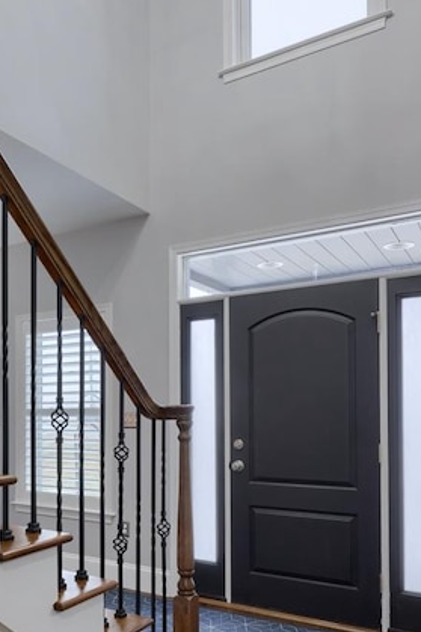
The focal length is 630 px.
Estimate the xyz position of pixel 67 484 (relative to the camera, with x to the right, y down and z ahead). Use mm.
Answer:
(-1130, 1340, 4741)

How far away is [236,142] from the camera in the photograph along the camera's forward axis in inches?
168

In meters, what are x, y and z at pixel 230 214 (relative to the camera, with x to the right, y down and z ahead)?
(0.09, -0.60, 4.18)

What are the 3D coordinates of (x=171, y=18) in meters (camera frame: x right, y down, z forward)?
(-0.31, -1.94, 4.60)

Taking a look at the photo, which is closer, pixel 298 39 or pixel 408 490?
pixel 408 490

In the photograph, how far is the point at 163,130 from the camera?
14.8 ft

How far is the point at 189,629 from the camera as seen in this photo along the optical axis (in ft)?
7.37

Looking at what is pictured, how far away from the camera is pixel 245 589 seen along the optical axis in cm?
385

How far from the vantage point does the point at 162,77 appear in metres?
4.58

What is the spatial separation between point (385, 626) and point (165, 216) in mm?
2835

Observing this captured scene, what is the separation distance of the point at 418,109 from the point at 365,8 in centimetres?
74

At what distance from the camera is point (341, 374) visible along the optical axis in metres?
3.80

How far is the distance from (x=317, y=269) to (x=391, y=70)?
3.63ft

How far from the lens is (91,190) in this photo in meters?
4.01

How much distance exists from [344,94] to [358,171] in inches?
18.3

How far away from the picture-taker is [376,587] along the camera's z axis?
3.53m

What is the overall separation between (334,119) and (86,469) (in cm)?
279

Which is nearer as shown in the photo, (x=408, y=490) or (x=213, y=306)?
(x=408, y=490)

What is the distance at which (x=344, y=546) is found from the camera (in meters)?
3.63

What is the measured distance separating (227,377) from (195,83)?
193cm
